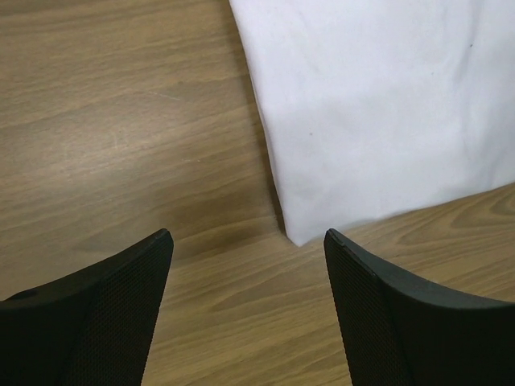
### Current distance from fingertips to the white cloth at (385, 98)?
I estimate 12.3 centimetres.

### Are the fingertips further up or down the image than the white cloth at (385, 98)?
In the image, the fingertips appear further down.

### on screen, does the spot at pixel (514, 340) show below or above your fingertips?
In the picture, the spot at pixel (514, 340) is below the fingertips.

